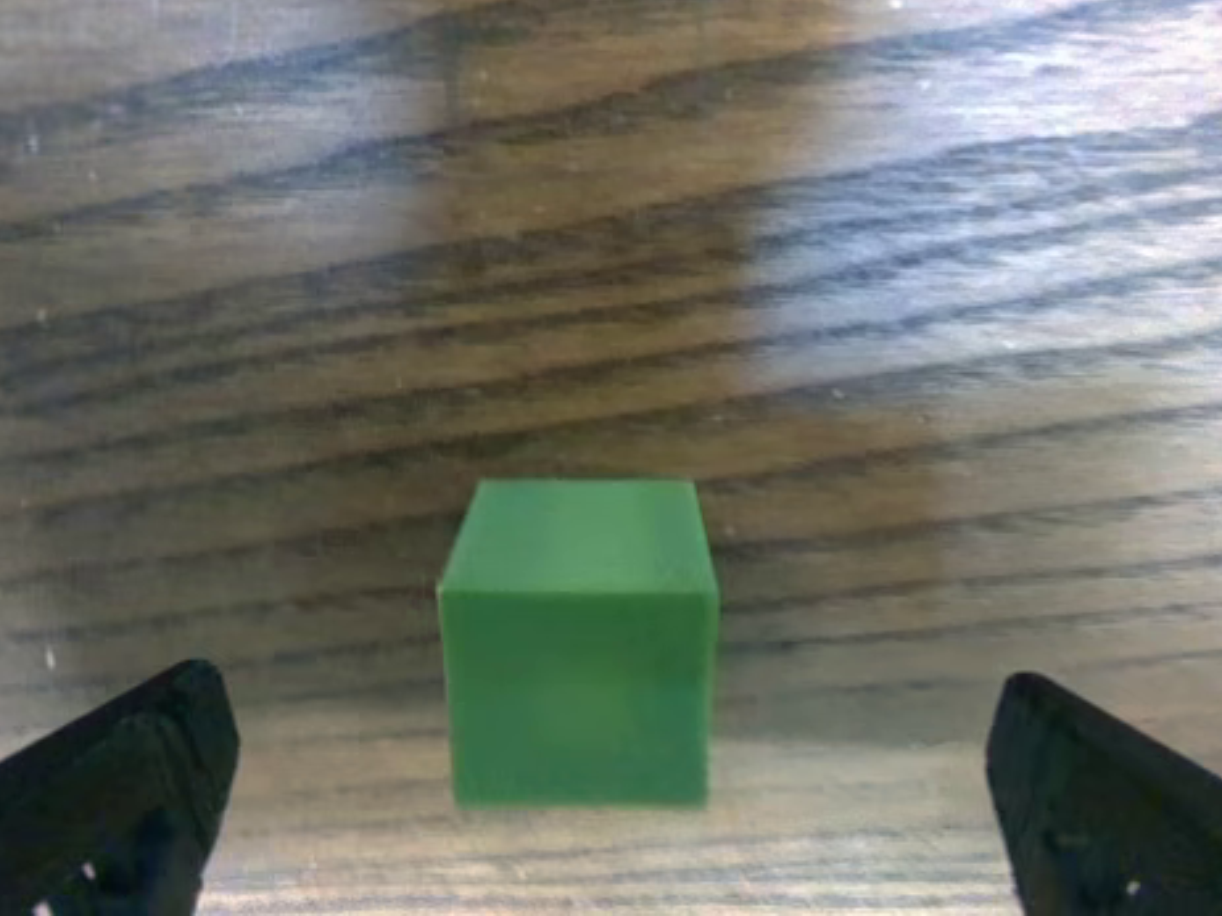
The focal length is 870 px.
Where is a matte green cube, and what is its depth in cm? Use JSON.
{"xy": [579, 587], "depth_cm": 7.9}
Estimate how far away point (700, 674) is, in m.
0.080
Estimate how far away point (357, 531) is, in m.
0.106
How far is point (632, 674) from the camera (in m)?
0.081
